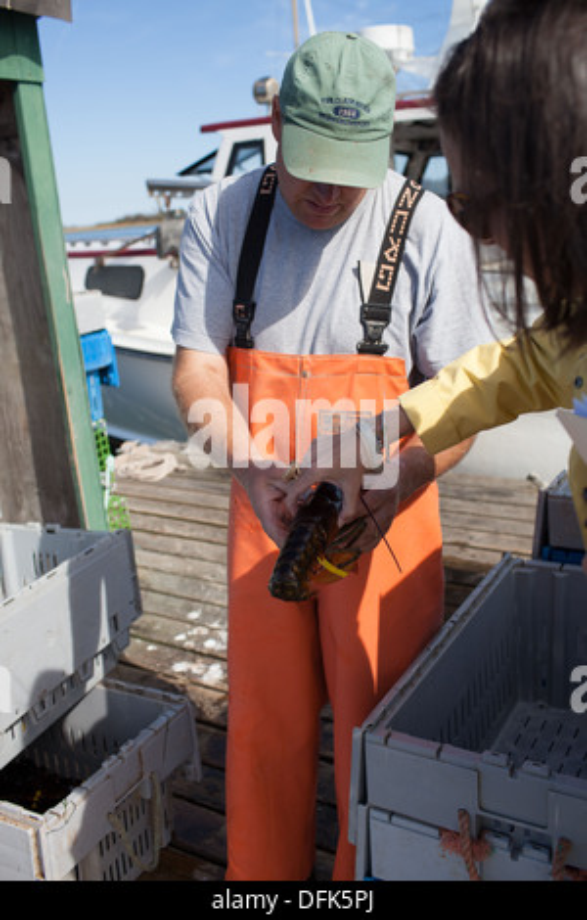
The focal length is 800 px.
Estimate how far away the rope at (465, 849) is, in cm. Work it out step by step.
Opposite edges: (440, 833), (480, 877)
Actual size ≈ 9.4 cm
Size in pixels = √((480 - 440)² + (877 - 833)²) = 59 px
Depth = focal length · actual size / size in pixels = 800 · 9.4 / 59 = 127.5 cm
